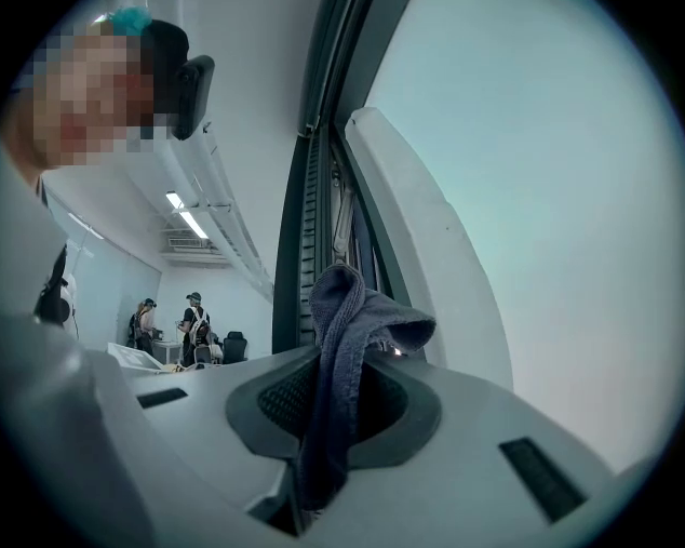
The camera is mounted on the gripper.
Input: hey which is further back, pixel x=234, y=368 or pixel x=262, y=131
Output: pixel x=262, y=131
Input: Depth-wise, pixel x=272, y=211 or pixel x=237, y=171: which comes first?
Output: pixel x=237, y=171
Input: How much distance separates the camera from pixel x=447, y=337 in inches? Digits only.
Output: 6.0
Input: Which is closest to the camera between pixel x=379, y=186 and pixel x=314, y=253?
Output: pixel x=314, y=253
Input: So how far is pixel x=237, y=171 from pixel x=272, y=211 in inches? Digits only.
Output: 9.3
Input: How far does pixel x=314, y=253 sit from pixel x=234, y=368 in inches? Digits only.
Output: 4.9
